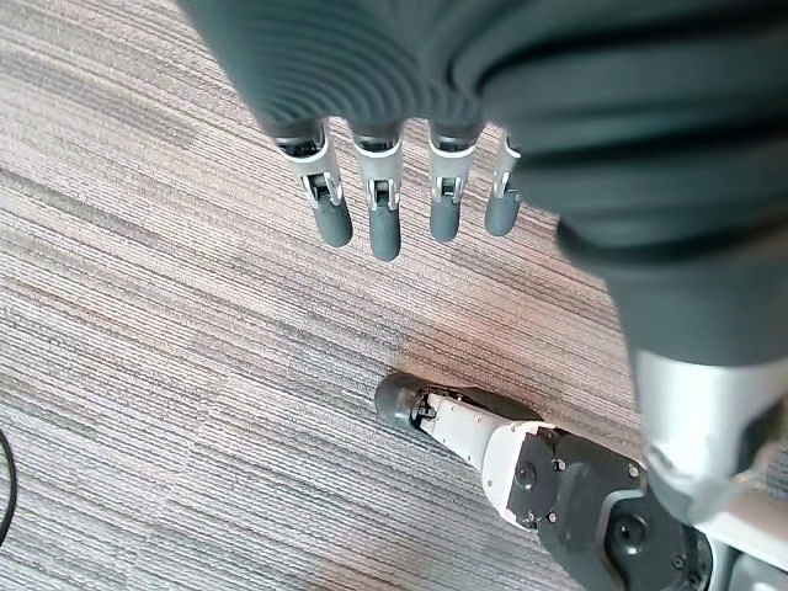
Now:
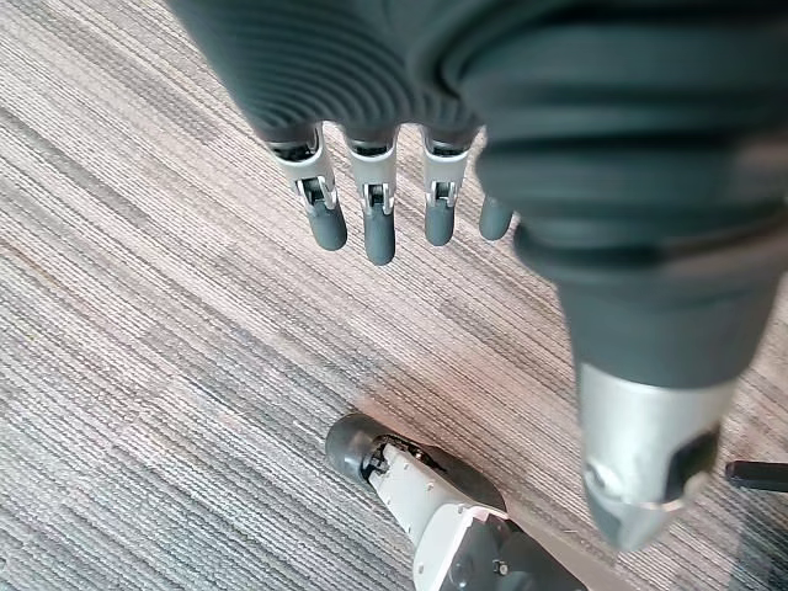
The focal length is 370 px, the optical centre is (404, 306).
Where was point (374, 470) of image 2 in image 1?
[424, 418]
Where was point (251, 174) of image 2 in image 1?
[238, 168]
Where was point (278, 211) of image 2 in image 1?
[274, 199]
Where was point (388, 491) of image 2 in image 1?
[441, 432]
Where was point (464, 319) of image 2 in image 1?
[477, 264]
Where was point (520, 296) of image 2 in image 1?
[527, 227]
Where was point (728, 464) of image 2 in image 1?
hidden
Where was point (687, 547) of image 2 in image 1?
hidden
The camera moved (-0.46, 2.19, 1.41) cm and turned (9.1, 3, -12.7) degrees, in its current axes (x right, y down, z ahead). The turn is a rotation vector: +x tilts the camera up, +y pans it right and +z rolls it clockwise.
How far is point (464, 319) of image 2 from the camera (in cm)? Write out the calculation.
In image 1: (477, 264)
Lens distortion: small
Corrected for the turn = (477, 264) rotated by (-9.1, -3, 12.7) degrees = (458, 337)
Shift in y = 337 - 319 = 18 px
Pixels from centre = 337 - 306 = 31 px
Depth = (focal length * move down - pixels from centre * move ahead) / shift = (370 * 2.19 - 31 * 1.41) / 18 = (810.3 - 43.71) / 18 = 766.59 / 18 = 42.6 cm
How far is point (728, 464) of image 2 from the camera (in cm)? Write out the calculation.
In image 1: hidden, so can't triangulate
Estimated depth ~ 44.7 cm
